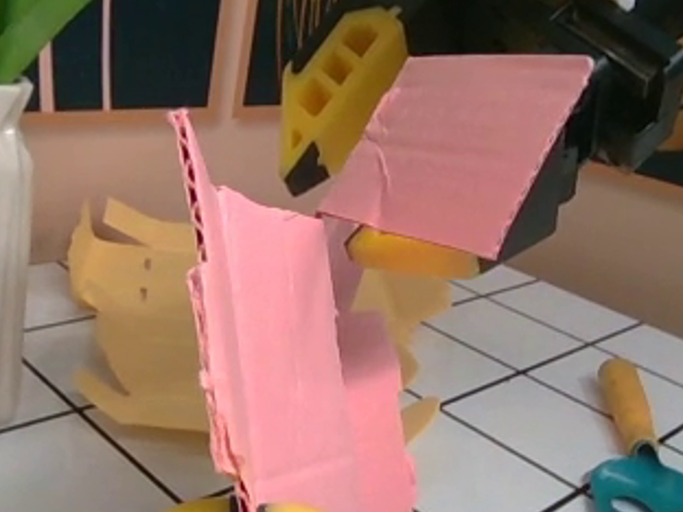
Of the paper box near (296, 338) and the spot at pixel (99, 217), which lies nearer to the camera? paper box near (296, 338)
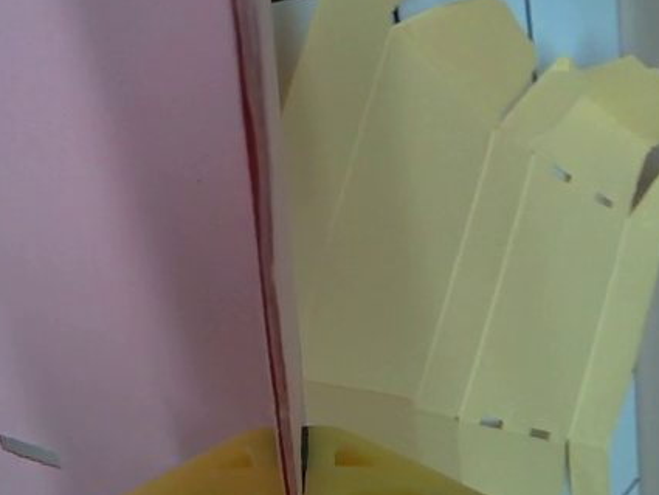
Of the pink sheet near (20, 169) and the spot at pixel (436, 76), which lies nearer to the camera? pink sheet near (20, 169)
